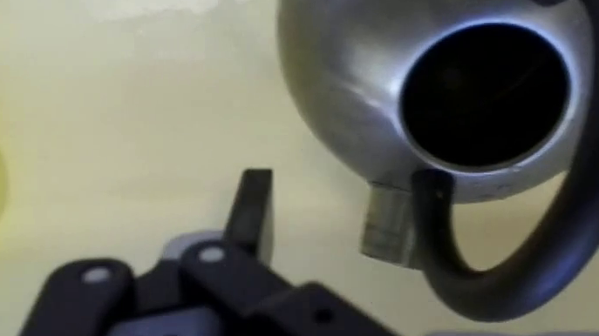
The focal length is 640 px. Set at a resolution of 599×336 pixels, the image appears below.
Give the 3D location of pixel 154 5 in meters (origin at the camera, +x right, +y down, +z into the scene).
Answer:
(-0.087, -0.099, 0.385)

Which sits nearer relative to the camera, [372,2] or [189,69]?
[372,2]

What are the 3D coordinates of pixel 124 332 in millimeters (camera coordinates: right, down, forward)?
(-29, 27, 107)

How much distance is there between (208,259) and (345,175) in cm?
34.8

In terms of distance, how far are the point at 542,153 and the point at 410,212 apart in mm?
72

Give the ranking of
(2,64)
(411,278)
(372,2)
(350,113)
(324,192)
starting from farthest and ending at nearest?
(411,278) → (324,192) → (2,64) → (350,113) → (372,2)

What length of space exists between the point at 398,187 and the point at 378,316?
0.249 m

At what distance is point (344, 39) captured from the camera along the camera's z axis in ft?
0.946

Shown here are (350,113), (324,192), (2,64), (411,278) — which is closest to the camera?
(350,113)

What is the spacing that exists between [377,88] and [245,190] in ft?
0.513

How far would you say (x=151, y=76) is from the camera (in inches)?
16.33

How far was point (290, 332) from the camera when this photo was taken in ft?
0.292

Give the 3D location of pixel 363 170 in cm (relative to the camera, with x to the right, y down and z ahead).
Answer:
(3.3, 0.1, 32.6)

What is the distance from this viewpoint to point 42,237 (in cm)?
49.5

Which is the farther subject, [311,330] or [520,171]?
[520,171]

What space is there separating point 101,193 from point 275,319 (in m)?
0.406

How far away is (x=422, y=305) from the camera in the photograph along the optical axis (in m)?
0.536

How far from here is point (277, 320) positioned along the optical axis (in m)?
0.092

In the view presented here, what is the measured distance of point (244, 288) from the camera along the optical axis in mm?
107

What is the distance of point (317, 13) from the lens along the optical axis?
29.6cm

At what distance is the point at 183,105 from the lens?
0.428 meters

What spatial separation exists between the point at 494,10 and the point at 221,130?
8.97 inches

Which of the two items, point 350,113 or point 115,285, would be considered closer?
point 115,285
